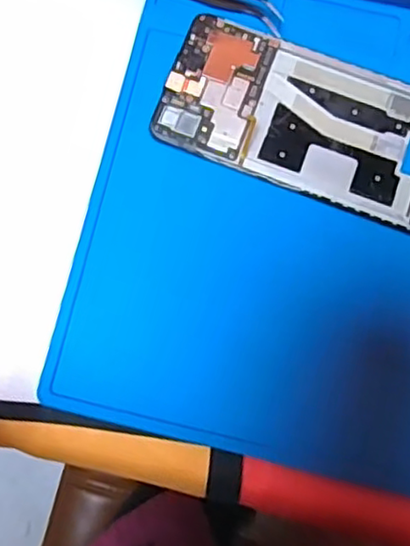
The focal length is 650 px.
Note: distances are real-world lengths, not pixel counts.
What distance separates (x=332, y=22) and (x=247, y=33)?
45mm

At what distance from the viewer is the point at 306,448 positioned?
0.297m

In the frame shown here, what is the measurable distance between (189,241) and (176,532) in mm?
235

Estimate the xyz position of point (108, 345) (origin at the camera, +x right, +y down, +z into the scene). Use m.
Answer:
(-0.044, 0.032, 0.297)

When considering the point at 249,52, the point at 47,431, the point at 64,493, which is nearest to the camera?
the point at 47,431

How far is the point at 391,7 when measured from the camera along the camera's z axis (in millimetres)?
329

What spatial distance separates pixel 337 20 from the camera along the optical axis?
0.323 m

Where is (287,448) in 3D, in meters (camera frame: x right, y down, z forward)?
(0.036, 0.076, 0.297)

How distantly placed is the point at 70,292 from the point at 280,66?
0.489ft

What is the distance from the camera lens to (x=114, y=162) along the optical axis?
0.991 feet

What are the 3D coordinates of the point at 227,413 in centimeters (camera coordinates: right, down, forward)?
(1.0, 6.2, 29.9)

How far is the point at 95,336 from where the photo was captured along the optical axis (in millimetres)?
295

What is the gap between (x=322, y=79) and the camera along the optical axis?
315 millimetres

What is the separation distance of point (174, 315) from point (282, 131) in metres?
0.102

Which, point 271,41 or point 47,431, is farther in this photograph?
point 271,41

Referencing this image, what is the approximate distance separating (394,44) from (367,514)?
8.70 inches

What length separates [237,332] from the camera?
30.4 cm

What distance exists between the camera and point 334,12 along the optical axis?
1.065ft

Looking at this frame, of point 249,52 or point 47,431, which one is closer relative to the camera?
point 47,431

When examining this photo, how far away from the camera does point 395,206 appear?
30.8cm

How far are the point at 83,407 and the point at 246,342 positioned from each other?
7.8 cm

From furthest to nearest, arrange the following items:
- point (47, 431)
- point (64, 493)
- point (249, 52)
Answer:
point (64, 493)
point (249, 52)
point (47, 431)

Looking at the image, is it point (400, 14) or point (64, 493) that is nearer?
point (400, 14)
